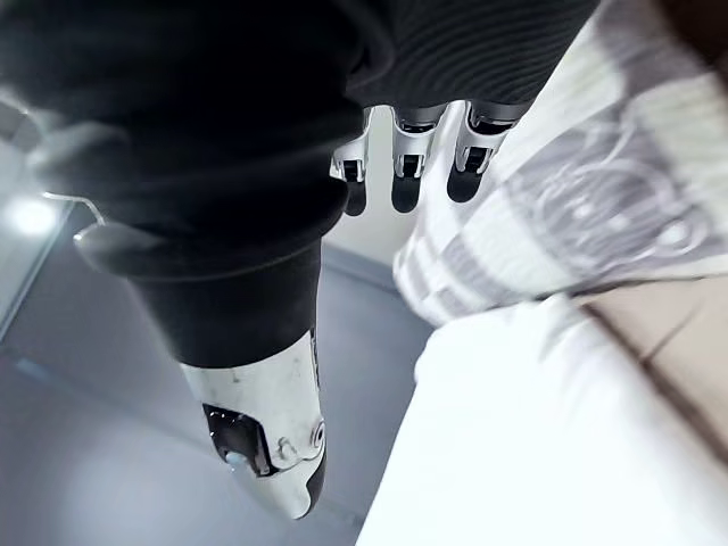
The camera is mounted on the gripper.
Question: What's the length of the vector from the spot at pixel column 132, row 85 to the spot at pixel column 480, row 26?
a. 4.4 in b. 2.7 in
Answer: b

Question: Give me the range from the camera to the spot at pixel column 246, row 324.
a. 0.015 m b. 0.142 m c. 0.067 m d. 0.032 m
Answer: c

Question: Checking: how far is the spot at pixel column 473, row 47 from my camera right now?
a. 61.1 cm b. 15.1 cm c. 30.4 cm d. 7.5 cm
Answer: d

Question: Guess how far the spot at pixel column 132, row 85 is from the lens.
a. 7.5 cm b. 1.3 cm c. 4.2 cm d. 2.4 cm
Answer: c

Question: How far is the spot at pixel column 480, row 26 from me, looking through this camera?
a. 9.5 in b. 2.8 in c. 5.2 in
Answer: b

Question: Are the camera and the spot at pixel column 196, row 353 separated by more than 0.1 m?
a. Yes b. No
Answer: b

